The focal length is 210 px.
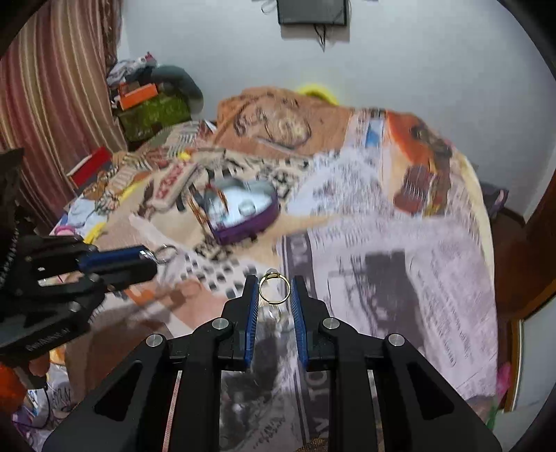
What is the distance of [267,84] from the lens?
1205 millimetres

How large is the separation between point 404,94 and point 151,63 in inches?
68.54

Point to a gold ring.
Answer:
(274, 288)

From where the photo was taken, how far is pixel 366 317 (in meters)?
0.16

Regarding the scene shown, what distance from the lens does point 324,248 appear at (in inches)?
8.10

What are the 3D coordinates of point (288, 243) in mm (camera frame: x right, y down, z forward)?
(18, 14, 215)

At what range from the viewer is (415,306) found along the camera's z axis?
17.0cm

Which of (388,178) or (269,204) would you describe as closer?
(269,204)

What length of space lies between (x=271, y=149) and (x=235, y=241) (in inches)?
12.92

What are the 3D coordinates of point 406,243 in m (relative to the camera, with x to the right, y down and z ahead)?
(0.160, 0.016, 0.216)

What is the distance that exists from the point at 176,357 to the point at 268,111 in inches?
23.88

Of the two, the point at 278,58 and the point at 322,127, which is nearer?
the point at 322,127

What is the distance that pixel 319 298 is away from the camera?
177 millimetres

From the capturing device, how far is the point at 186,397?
0.140ft

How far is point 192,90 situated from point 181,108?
0.599 feet

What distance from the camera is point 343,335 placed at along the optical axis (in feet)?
0.23

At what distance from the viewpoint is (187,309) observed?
6.58 inches
